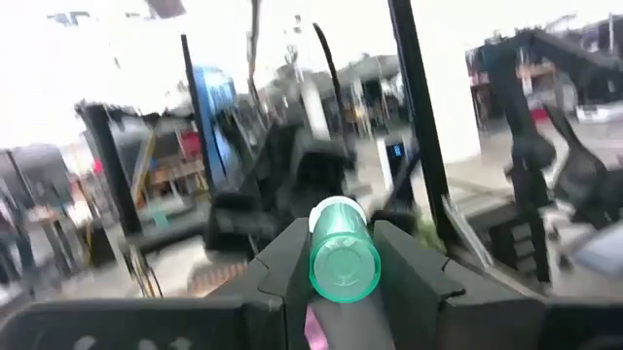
<question>Is pixel (344, 286) at less than 0.2 metres from the camera?
A: No B: Yes</question>
<answer>B</answer>
<question>Estimate the distance between the camera and pixel (31, 149).
A: 3.58 metres B: 1.84 metres</question>
<answer>A</answer>
<question>Camera-to-pixel (154, 114) range?
A: 4.76 metres B: 2.19 metres C: 0.47 metres D: 1.01 metres</question>
<answer>D</answer>
<question>How far is pixel (24, 181) located from pixel (344, 286)?
A: 7.61 metres B: 3.08 metres C: 4.84 metres D: 1.96 metres</question>
<answer>C</answer>
<question>Can you tell if pixel (524, 169) is closer to the camera than pixel (40, 180)?
A: Yes B: No</question>
<answer>A</answer>
<question>In this picture, how far from the camera is pixel (451, 24)?
A: 5.53 metres B: 3.49 metres</question>
<answer>B</answer>
<question>how far away is pixel (24, 181) from the camera in this shot
A: 7.65 metres B: 3.59 metres</question>
<answer>B</answer>
<question>How far from pixel (154, 114) is pixel (524, 169)?
A: 0.43 metres B: 1.05 metres C: 0.68 metres</question>
<answer>B</answer>
